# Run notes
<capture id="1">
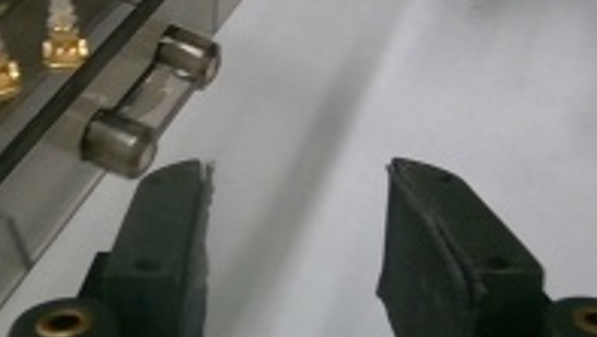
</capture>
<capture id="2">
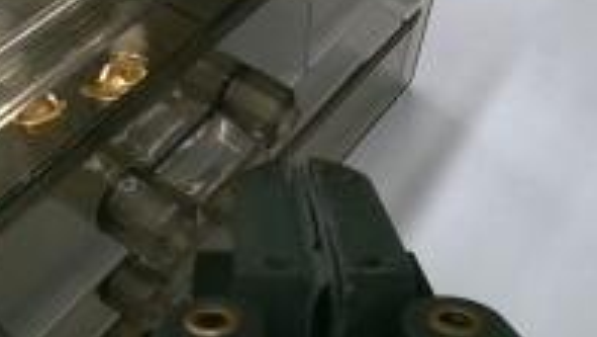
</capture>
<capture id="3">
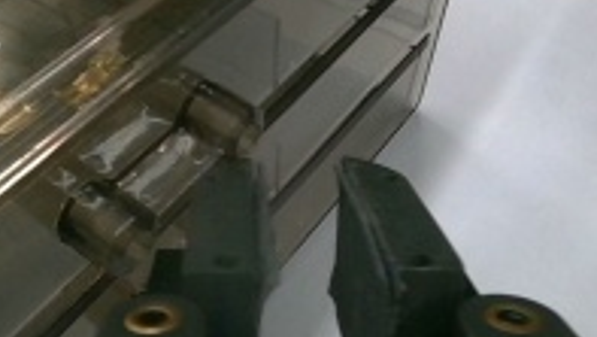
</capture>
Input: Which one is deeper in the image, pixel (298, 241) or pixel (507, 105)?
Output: pixel (507, 105)
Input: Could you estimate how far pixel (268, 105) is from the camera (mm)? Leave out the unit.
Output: 132
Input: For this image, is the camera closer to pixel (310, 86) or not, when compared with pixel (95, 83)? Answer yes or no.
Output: no
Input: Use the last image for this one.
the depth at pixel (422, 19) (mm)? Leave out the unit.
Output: 188
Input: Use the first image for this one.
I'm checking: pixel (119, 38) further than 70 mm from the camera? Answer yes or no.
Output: yes
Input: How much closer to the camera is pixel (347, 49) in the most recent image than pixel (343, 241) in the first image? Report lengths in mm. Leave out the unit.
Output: 48
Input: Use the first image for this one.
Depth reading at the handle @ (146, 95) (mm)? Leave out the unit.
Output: 120
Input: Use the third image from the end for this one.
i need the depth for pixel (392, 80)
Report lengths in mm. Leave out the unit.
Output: 246
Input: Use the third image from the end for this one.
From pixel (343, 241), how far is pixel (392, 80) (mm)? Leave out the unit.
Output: 73
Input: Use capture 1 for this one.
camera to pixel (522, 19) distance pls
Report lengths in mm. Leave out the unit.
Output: 272
